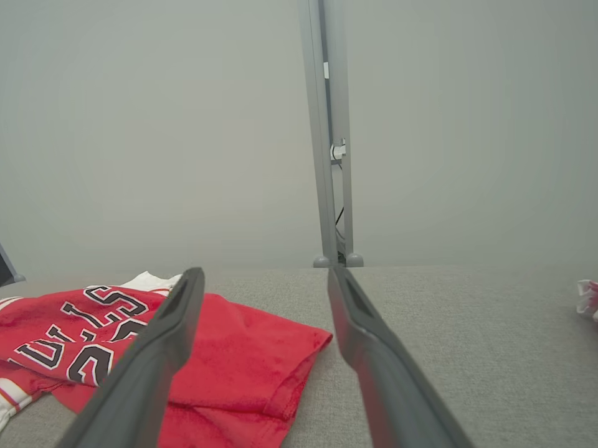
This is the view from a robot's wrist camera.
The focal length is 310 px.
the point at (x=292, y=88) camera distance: 24.0 in
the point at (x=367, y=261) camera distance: 27.7 in
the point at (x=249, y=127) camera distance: 24.9 in
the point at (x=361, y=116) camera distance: 24.2 in
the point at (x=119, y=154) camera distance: 25.8 in
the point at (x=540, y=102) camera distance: 22.4 in
